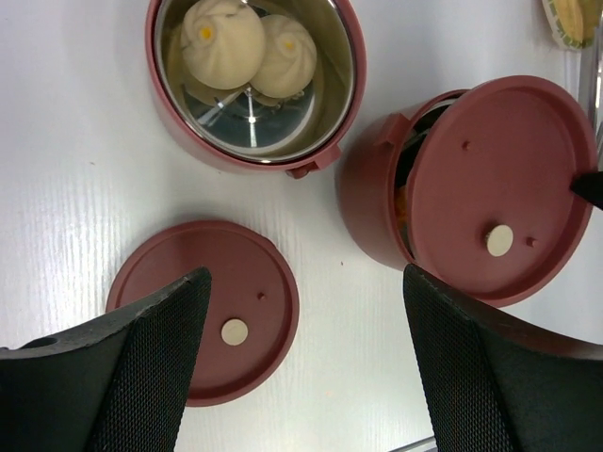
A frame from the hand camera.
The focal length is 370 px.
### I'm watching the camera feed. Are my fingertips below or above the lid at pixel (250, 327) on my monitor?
The fingertips appear above the lid at pixel (250, 327) in the picture.

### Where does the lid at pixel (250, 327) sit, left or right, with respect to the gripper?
Left for the lid at pixel (250, 327).

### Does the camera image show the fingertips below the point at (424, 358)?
No.

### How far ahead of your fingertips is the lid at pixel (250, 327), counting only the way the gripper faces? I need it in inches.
Close to 2.0 in.

